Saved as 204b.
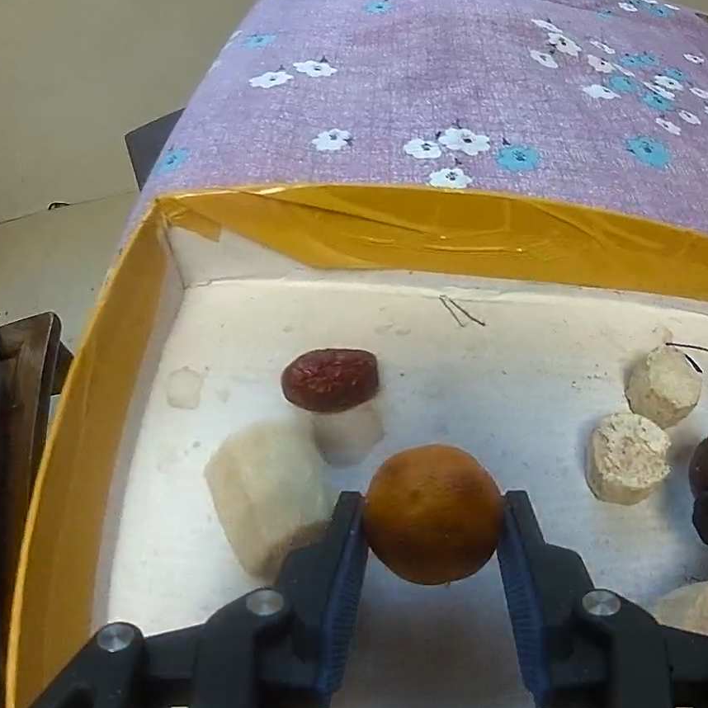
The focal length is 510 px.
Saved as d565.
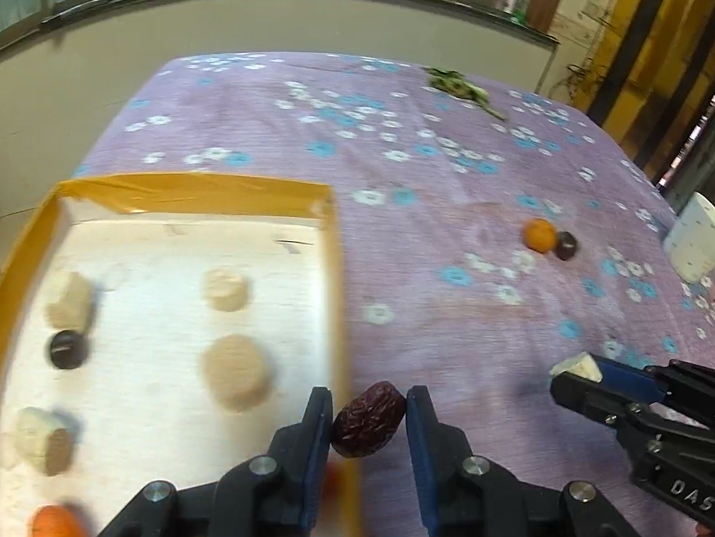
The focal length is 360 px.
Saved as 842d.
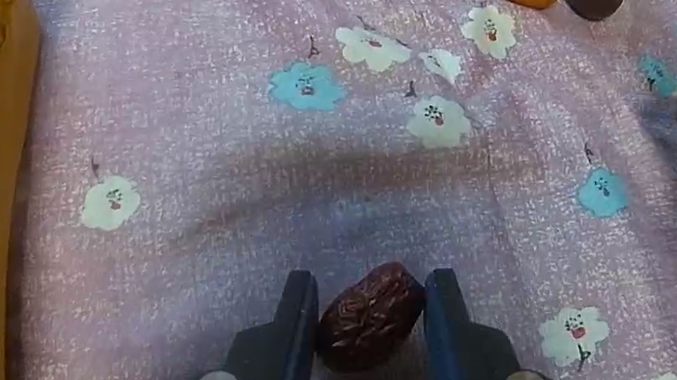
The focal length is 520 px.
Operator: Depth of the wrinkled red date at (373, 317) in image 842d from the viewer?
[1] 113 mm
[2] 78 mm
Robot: [1] 113 mm
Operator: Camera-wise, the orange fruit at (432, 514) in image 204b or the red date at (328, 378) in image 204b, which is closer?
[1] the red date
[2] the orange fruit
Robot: [2] the orange fruit
